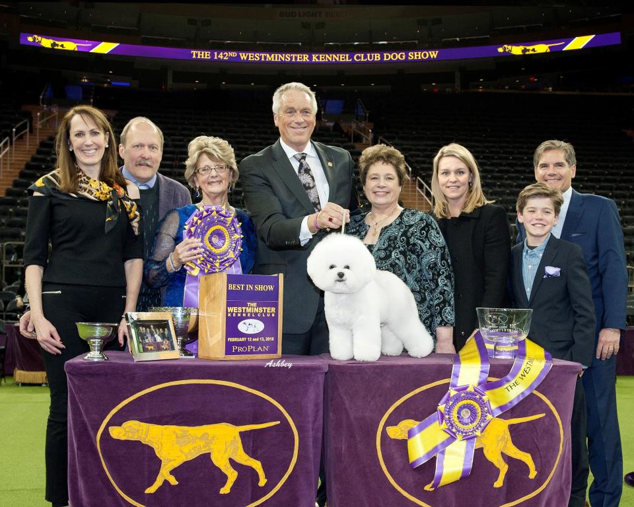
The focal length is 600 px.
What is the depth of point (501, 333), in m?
1.96
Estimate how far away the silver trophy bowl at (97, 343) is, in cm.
187.3
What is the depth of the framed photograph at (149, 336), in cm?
187.0
